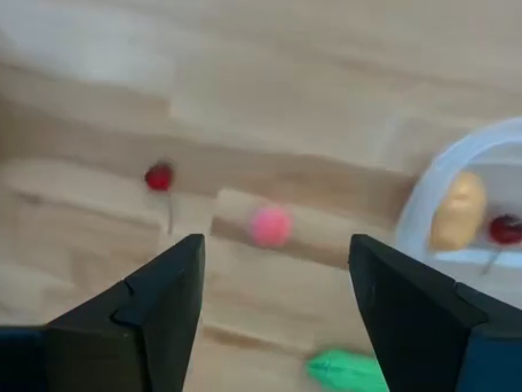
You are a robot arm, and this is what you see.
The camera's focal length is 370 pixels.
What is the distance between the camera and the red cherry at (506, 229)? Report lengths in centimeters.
approx. 26.5cm
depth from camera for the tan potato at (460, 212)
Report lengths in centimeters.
approx. 23.6cm
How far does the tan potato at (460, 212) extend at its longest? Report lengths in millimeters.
approx. 52mm
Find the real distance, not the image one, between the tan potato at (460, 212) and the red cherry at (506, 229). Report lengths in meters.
approx. 0.059m
